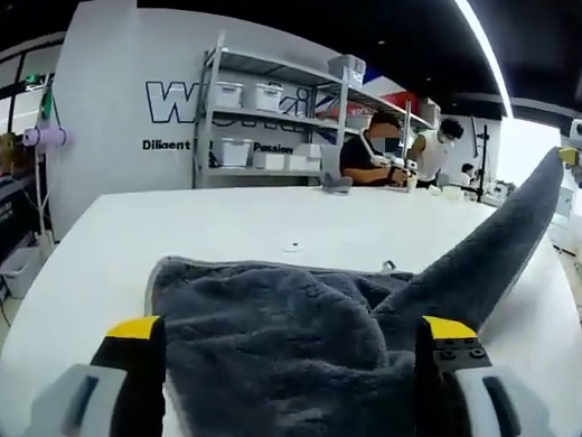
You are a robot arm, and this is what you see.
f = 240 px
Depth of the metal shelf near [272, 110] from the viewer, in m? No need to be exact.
2.00m.
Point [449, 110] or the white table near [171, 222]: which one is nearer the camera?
The white table near [171, 222].
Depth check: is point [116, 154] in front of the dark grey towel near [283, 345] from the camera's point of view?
Nope.
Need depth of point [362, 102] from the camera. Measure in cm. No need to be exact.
317cm.
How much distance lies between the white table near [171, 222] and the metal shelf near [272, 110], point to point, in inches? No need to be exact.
71in.
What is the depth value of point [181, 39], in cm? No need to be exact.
180cm.
